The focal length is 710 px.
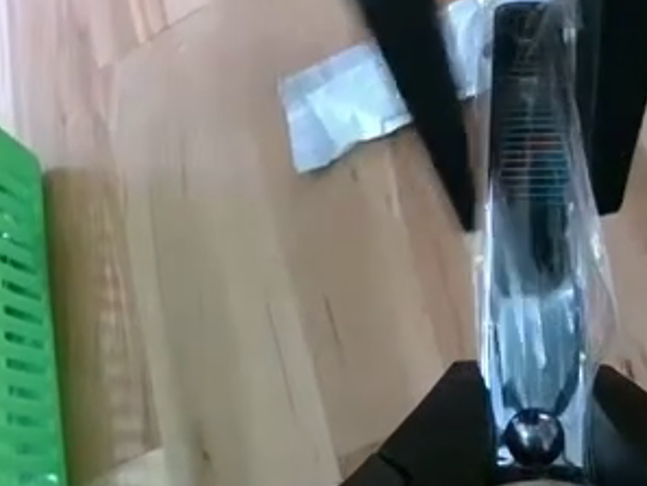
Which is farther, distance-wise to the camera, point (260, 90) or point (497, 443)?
point (260, 90)

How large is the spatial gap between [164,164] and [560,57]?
0.130 metres

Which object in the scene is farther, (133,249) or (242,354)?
(133,249)

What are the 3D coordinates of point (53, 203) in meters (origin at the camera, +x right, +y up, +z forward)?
(-0.077, 0.011, 0.227)

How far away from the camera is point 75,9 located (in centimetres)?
25.2

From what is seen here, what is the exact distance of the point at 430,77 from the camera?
103mm

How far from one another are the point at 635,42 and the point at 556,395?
0.168 ft

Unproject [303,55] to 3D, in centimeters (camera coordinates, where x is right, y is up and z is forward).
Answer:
(-0.4, 5.0, 19.8)

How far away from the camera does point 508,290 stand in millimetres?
99

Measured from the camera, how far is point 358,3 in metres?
0.102

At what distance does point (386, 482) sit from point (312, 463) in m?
0.095

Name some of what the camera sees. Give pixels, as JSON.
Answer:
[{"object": "clear packet", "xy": [530, 262]}]

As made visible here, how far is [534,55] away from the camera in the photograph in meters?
0.108

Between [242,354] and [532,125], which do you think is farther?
[242,354]

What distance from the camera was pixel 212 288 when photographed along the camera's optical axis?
188 millimetres

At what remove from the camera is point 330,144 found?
0.183 meters

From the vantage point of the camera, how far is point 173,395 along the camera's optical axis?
184mm

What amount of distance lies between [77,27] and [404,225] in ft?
0.463
